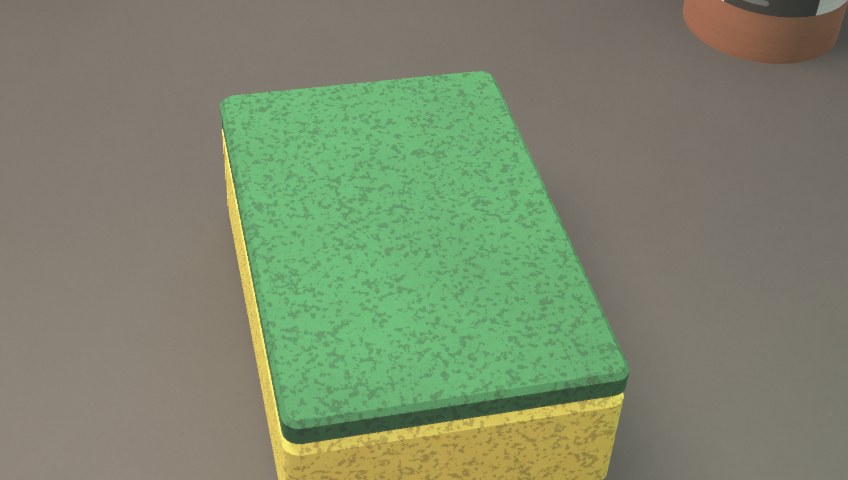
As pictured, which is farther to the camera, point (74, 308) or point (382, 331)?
point (74, 308)

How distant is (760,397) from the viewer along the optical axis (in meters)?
0.27

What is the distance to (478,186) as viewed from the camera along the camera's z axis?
0.26 meters

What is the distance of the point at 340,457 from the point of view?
0.22 m

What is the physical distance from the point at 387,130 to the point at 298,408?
0.258 feet

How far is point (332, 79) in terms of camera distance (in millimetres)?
343

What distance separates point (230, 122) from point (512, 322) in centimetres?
8.0

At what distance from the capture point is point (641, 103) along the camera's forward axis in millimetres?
340

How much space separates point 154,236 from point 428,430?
0.326ft

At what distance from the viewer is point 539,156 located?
0.32 m

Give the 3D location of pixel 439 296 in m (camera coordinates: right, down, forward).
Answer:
(0.003, 0.010, 0.238)

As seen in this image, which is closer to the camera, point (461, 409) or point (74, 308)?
point (461, 409)

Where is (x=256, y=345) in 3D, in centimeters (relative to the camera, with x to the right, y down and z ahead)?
(-3.3, 2.1, 25.8)

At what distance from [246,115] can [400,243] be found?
0.169 ft

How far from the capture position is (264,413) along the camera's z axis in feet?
0.84

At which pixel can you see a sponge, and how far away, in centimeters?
[414, 288], 24.0 centimeters

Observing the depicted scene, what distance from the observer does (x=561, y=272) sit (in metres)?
0.24

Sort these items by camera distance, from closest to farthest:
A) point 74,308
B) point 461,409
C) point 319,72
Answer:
point 461,409 < point 74,308 < point 319,72
